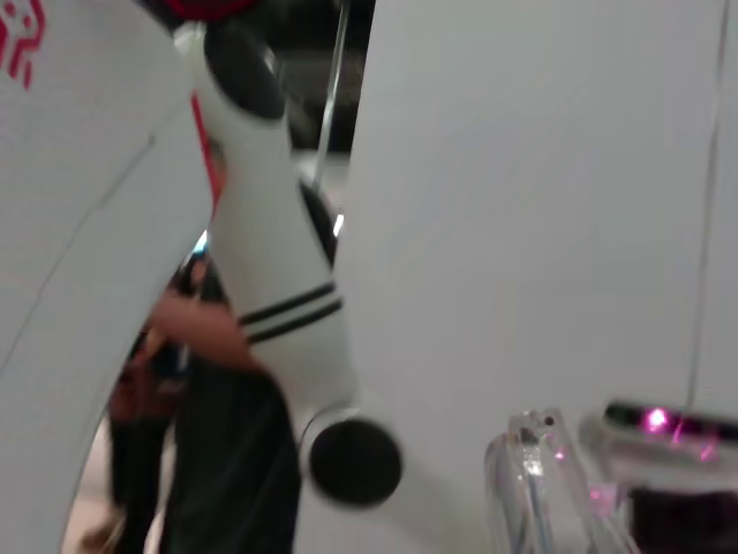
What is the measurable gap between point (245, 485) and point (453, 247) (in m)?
0.40

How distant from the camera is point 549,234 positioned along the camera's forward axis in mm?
750

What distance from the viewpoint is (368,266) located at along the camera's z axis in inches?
31.01

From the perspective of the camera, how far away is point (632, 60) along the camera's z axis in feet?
2.53

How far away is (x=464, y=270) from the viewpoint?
763 millimetres

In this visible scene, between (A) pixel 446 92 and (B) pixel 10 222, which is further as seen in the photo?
(A) pixel 446 92

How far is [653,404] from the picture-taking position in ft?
2.25

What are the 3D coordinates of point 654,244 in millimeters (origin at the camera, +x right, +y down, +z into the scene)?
(285, -36, 723)

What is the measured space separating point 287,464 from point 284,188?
55.7 cm

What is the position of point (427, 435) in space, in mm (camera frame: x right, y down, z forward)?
(54, 166, 742)

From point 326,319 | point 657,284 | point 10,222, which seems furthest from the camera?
point 657,284

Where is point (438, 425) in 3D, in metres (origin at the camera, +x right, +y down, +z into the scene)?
(0.066, 0.155, 0.741)

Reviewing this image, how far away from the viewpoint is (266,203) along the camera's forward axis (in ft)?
1.34

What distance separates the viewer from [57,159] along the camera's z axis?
23.6cm

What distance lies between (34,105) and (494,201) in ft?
1.97

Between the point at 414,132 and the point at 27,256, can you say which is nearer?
the point at 27,256

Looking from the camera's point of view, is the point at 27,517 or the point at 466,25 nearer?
the point at 27,517

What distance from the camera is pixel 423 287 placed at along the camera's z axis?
76.9 centimetres

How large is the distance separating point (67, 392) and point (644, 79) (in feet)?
2.26

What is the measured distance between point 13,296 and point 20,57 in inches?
2.98

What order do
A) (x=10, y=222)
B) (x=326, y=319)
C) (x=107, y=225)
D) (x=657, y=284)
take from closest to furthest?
(x=10, y=222), (x=107, y=225), (x=326, y=319), (x=657, y=284)

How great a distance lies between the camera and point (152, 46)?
0.28 metres

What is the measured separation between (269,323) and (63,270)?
16.7 cm
